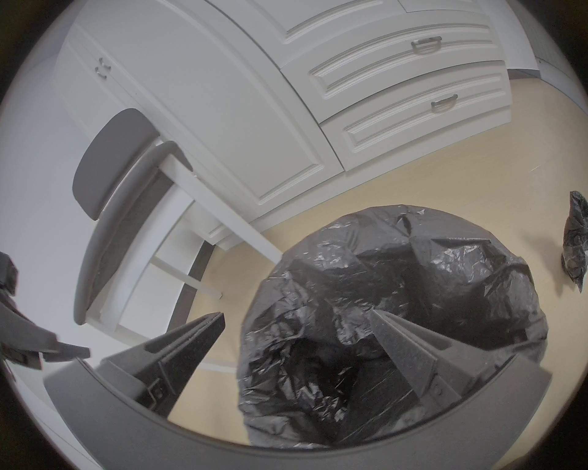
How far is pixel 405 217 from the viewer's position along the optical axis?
0.384 ft

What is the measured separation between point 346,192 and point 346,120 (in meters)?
0.255

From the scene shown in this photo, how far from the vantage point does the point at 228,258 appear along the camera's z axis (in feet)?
2.759

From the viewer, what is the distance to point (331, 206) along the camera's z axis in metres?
0.571

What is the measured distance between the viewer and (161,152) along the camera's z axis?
0.151 metres

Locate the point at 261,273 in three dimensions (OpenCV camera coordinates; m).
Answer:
(-0.123, 0.144, 0.588)

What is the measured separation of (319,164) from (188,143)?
0.459 metres

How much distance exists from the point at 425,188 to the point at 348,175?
25.6cm

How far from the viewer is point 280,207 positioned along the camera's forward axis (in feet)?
2.135

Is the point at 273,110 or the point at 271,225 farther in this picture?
the point at 271,225

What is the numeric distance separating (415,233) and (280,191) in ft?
1.724

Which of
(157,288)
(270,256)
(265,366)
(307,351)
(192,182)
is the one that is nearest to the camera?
(265,366)

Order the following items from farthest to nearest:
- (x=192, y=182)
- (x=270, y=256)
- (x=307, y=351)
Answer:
1. (x=270, y=256)
2. (x=192, y=182)
3. (x=307, y=351)

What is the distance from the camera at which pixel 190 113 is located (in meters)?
0.364

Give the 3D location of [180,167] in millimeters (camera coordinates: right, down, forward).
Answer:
(-156, -93, 180)

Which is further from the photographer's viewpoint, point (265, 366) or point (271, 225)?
point (271, 225)

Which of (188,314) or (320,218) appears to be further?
(188,314)

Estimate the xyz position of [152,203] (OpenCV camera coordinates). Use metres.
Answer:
(-0.196, -0.045, 0.172)

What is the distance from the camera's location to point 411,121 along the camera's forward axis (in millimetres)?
343

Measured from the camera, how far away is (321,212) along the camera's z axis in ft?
1.931

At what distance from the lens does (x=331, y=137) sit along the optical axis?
0.420 m

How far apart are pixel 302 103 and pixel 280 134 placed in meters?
0.112

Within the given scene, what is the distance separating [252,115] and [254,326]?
505mm
